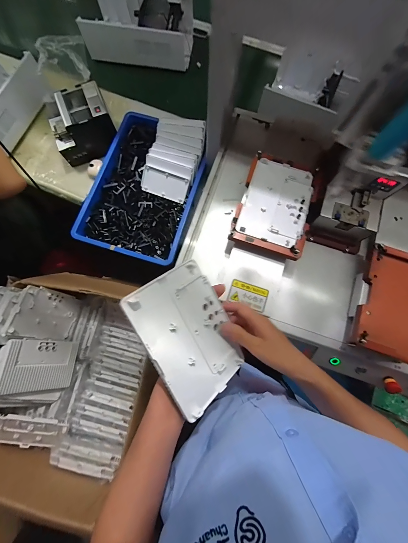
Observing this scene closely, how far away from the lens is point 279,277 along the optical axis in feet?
1.73

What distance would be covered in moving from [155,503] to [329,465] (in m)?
0.24

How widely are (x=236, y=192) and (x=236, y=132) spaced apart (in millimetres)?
184

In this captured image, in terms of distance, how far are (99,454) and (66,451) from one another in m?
0.09

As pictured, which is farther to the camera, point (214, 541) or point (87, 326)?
point (87, 326)

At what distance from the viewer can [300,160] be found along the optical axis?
1.959 ft

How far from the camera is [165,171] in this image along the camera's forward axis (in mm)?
676

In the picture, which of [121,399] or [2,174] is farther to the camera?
[121,399]

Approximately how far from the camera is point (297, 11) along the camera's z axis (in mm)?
670

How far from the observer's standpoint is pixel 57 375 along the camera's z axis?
0.68m

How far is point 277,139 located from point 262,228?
282 mm

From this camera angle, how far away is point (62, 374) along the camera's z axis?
0.69m

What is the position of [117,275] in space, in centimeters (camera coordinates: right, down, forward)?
(-45.5, 2.3, 124.7)

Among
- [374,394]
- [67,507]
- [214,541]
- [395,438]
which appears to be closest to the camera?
[214,541]

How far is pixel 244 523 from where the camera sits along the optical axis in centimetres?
17.5

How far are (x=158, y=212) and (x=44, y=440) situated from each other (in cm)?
73.6

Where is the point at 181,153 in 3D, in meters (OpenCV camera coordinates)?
(-0.064, -0.337, 0.674)

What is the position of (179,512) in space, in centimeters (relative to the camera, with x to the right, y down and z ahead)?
(-2.1, 20.5, 20.2)

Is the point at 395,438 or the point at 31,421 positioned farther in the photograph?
the point at 31,421

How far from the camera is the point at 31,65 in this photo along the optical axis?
2.323ft

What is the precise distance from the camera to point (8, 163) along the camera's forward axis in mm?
572

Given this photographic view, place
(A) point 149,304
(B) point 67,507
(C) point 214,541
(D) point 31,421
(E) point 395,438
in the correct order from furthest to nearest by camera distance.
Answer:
(D) point 31,421 > (B) point 67,507 > (E) point 395,438 > (A) point 149,304 > (C) point 214,541

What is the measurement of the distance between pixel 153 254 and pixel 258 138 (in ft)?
1.39
